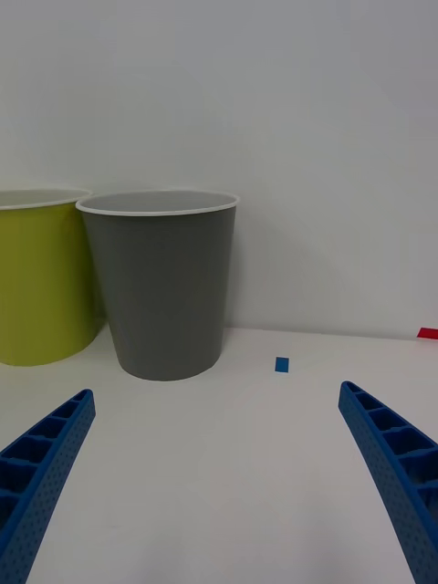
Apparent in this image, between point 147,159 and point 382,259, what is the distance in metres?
0.393

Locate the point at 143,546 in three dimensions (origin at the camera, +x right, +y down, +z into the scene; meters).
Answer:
(-0.057, 0.202, 0.284)

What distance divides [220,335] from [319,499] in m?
0.253

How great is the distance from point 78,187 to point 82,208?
0.665ft

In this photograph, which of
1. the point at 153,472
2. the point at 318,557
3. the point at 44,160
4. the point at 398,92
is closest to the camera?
the point at 318,557

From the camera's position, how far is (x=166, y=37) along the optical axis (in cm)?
47.7

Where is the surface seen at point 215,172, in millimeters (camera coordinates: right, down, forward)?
(1, -183, 540)

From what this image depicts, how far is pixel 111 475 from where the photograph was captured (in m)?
0.345

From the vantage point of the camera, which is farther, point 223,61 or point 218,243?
point 223,61

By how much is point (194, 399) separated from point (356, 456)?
0.194 metres

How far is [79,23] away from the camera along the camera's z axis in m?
0.486

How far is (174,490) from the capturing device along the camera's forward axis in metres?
0.330

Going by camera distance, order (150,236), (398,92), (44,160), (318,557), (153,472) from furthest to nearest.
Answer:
(44,160), (398,92), (150,236), (153,472), (318,557)

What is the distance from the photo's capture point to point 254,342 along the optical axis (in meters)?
0.581

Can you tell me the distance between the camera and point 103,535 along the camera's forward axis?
0.292 m

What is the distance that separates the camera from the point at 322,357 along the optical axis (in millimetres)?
540

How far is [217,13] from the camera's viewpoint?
0.457 m

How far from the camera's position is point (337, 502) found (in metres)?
0.318

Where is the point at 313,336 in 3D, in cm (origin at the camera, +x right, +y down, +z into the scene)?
(16.3, 6.9, 59.6)

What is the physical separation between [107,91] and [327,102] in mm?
312

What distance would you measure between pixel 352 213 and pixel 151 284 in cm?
32.0

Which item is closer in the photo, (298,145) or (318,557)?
(318,557)

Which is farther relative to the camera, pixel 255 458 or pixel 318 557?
pixel 255 458
